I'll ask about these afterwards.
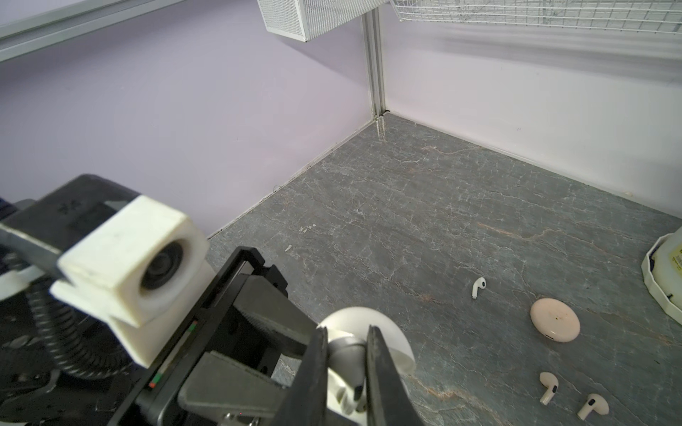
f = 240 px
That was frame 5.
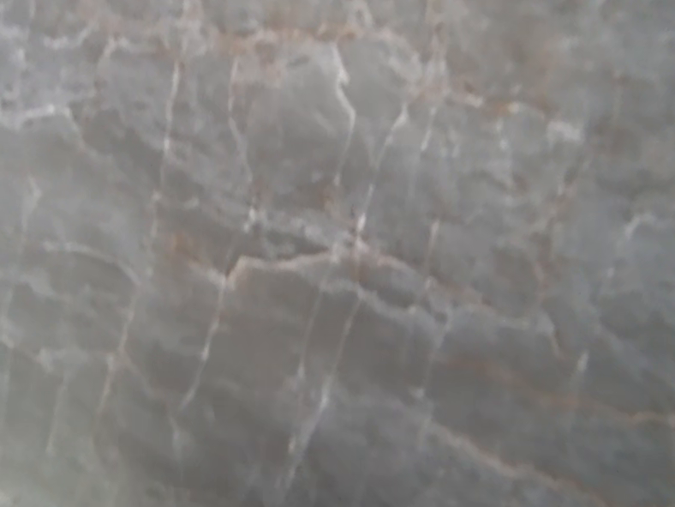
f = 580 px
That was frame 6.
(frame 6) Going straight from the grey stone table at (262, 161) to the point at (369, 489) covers 2.2 inches.
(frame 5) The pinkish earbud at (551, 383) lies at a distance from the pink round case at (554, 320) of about 2.7 inches.
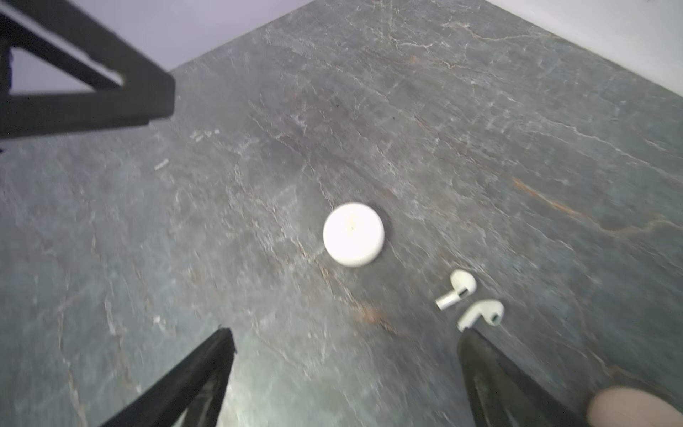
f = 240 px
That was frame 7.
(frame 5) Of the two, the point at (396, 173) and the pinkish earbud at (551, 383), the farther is the point at (396, 173).
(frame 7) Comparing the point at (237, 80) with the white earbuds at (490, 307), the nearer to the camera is the white earbuds at (490, 307).
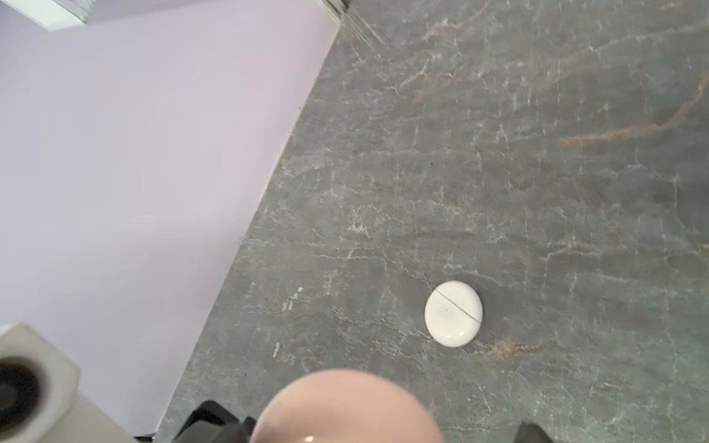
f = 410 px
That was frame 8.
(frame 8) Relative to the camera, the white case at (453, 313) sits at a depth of 13.1 inches.
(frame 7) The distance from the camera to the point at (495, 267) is 7.3 inches.
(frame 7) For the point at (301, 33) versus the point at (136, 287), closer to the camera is the point at (136, 287).
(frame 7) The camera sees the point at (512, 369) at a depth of 2.8 inches.
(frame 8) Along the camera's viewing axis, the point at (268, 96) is 25.8 inches out.
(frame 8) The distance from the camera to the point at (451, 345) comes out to 13.1 inches.
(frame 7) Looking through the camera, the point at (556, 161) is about 8.6 inches away.
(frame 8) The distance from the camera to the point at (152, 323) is 23.7 inches.
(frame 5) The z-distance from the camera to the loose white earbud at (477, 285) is 14.3 inches.
